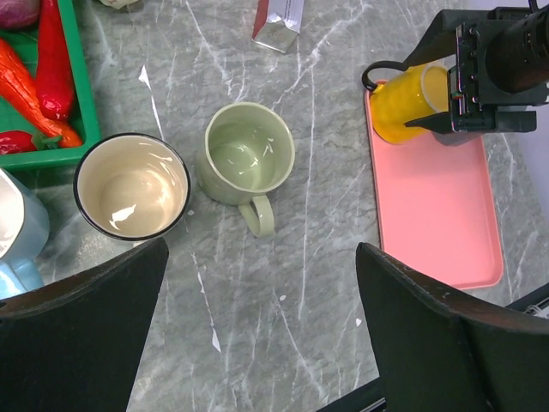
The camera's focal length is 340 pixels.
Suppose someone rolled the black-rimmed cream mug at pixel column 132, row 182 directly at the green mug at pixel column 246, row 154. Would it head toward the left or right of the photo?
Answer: right
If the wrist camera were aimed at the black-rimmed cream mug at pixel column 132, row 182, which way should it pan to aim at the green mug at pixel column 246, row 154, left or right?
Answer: right
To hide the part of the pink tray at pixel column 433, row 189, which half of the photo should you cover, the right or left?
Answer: right
